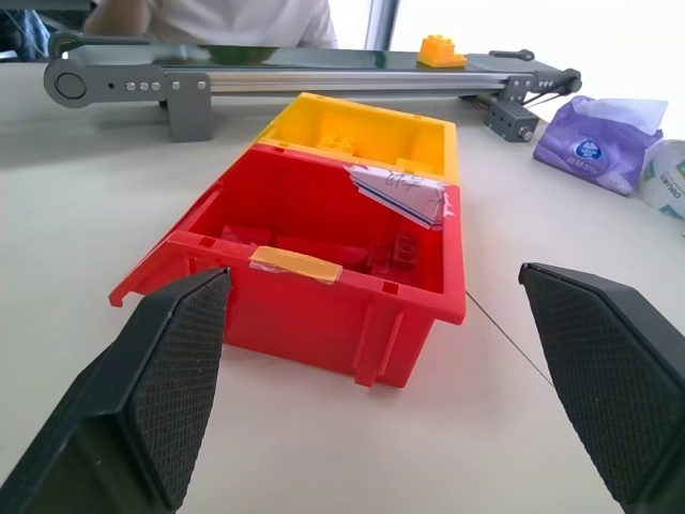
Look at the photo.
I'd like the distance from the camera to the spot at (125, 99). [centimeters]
38.7cm.
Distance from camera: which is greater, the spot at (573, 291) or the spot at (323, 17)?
The spot at (323, 17).
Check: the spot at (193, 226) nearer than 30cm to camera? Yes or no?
Yes.
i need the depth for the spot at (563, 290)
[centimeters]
8.5cm.
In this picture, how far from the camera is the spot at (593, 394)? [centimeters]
7.4cm.
